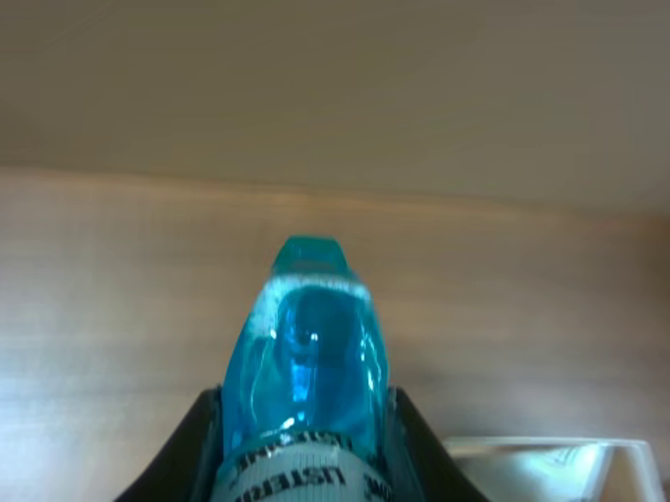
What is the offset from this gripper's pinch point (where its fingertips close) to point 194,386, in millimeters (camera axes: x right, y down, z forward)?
(-133, 101, 345)

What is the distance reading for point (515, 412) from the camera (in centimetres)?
50.0

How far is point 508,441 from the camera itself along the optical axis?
0.481 m

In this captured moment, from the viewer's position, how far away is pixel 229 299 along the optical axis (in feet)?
1.593

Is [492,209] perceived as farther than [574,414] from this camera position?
Yes

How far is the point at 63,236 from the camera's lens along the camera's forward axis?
47.5cm

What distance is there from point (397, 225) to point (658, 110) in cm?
28.2

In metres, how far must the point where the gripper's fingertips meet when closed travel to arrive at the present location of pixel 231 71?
0.346

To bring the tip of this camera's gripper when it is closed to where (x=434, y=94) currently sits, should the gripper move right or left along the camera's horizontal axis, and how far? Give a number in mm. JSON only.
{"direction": "right", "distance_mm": 96}

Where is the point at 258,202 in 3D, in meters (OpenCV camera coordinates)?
(-0.092, -0.058, 0.542)

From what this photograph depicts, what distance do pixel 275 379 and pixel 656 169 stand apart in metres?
0.623

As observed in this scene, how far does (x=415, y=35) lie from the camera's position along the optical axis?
0.354 metres

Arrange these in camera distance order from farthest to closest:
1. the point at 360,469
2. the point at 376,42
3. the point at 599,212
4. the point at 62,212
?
the point at 599,212 → the point at 62,212 → the point at 376,42 → the point at 360,469

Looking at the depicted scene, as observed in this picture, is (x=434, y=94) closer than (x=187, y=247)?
Yes

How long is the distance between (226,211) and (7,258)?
0.235m

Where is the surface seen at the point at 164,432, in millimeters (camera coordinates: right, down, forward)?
(-162, 172, 417)

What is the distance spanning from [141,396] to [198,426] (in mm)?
405

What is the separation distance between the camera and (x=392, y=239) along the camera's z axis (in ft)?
1.837

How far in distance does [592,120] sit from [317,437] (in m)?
0.490

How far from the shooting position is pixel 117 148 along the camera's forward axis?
464 millimetres

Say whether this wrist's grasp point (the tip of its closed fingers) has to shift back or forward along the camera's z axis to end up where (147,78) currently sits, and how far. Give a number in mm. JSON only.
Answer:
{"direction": "forward", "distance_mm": 284}

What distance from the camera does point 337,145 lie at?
0.481 m

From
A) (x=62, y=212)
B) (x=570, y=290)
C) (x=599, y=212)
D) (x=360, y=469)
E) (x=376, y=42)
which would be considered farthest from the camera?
(x=599, y=212)

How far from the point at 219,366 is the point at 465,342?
274mm

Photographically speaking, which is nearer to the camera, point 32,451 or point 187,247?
point 32,451

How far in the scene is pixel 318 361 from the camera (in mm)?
86

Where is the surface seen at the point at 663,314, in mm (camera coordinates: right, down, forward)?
(418, 81, 597)
